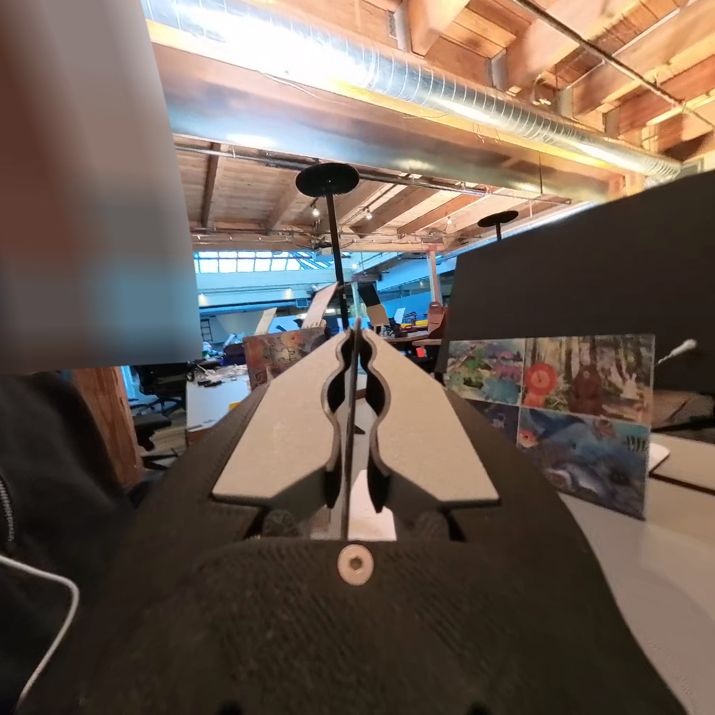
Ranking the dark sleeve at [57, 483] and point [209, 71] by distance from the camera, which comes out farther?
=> point [209, 71]
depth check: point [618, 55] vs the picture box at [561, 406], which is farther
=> point [618, 55]
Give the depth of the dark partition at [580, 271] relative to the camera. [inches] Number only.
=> 19
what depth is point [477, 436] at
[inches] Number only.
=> 3
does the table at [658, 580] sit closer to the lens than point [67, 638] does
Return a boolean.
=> False
